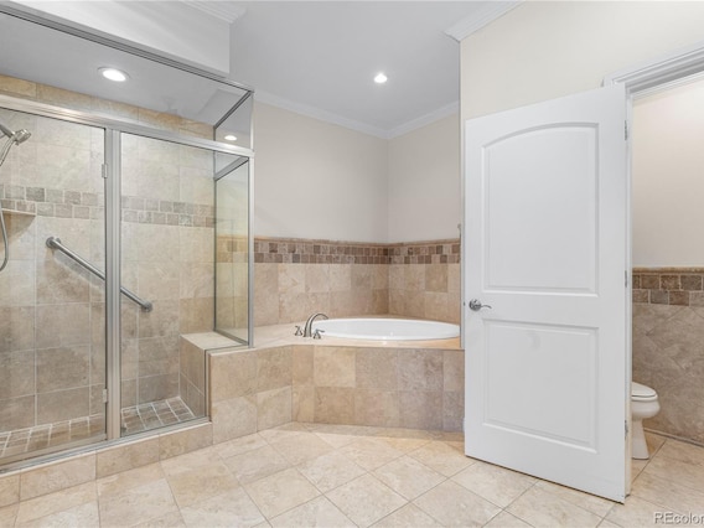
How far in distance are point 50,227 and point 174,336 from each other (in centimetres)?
100

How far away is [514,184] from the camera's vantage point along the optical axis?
1.95 meters

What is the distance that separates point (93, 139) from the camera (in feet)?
6.29

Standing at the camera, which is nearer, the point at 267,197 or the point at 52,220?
the point at 52,220

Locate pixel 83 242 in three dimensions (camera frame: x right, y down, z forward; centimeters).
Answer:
(-160, -13, 207)

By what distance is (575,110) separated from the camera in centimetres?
178

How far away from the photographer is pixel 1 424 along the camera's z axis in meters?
1.82

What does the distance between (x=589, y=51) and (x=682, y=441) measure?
7.81ft

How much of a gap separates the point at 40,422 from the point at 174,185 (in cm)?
160

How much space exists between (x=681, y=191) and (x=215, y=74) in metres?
3.07

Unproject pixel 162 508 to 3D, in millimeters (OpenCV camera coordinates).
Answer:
(-840, 1084, 1555)

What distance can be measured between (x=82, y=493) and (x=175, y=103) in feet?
7.29

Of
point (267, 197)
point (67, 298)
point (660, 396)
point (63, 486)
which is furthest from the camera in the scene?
point (267, 197)

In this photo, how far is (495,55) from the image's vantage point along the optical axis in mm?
2214

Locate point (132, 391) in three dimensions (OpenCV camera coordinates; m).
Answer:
(-1.35, 0.78, 2.14)

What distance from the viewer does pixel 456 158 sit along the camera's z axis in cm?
347

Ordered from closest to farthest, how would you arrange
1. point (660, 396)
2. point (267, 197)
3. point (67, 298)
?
point (67, 298)
point (660, 396)
point (267, 197)

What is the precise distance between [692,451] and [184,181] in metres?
3.57

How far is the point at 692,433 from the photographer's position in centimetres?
231

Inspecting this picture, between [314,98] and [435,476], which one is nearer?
[435,476]

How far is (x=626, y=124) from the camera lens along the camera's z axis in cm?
169

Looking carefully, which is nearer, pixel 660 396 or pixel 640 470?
pixel 640 470

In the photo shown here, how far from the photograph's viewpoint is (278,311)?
10.8 ft
